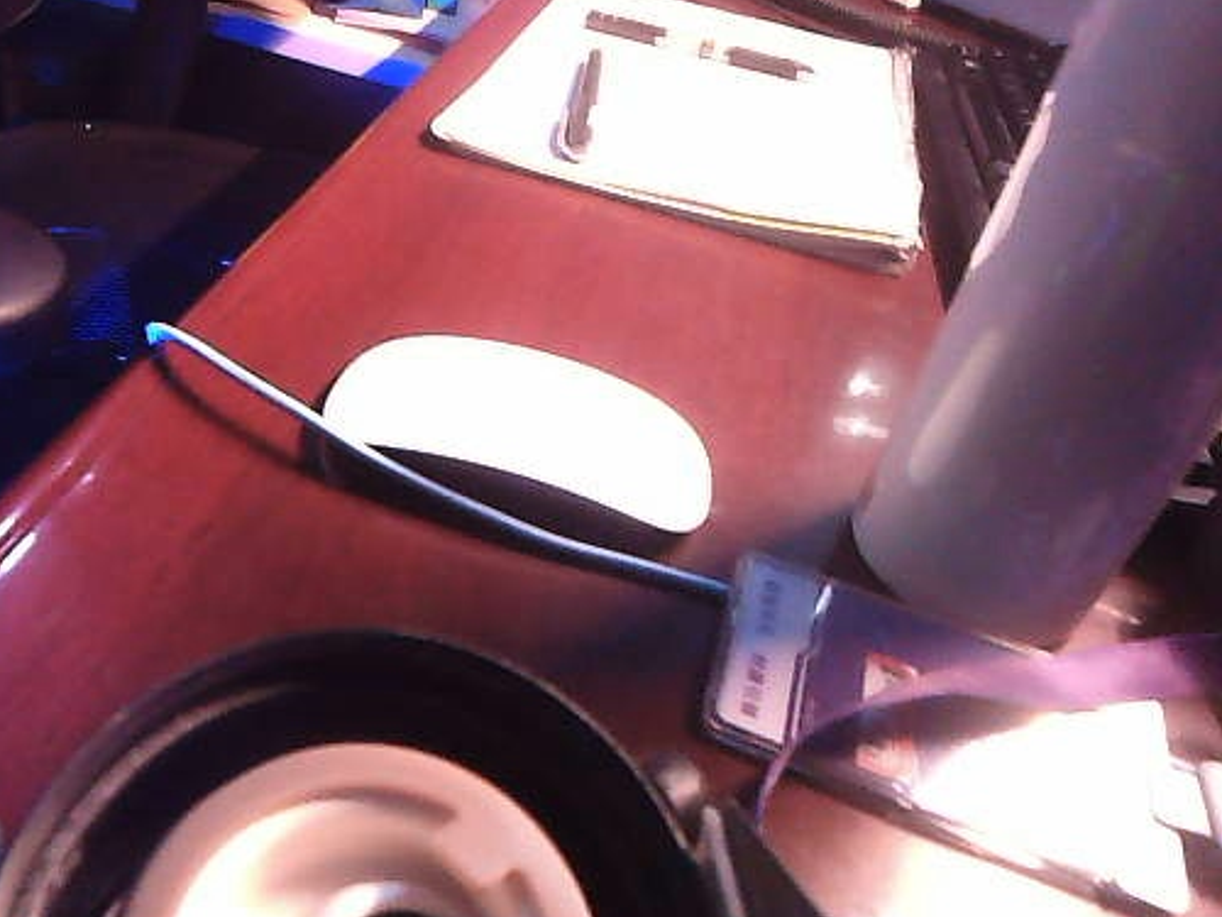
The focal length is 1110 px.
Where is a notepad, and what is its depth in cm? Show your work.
Position in the image: (690, 116)
Edges: (500, 56), (918, 169)
Apparent span = √((918 − 500)² + (169 − 56)²) = 433 px
Physical span ≈ 22.0 cm
Distance from the camera = focal length × physical span ÷ apparent span = 1110 × 22.0 ÷ 433 = 56.4 cm
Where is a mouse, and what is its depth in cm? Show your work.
Position in the image: (516, 429)
Edges: (357, 360), (709, 506)
Apparent span = √((709 − 357)² + (506 − 360)²) = 381 px
Physical span ≈ 11.4 cm
Distance from the camera = focal length × physical span ÷ apparent span = 1110 × 11.4 ÷ 381 = 33.2 cm
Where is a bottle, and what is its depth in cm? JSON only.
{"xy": [1064, 277], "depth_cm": 25.0}
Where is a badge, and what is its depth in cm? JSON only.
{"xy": [956, 732], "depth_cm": 26.3}
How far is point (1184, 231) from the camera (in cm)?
23.0
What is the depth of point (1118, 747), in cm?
26.7
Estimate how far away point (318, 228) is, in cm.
42.4
